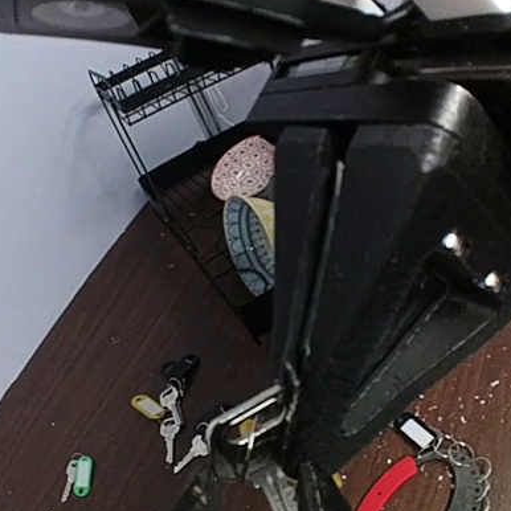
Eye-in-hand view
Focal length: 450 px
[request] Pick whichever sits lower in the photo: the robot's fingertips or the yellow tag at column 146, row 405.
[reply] the robot's fingertips
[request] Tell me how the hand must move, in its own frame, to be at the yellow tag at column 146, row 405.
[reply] 132 mm to the left, 268 mm down, 294 mm forward
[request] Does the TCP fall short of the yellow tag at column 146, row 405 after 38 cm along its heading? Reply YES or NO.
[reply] NO
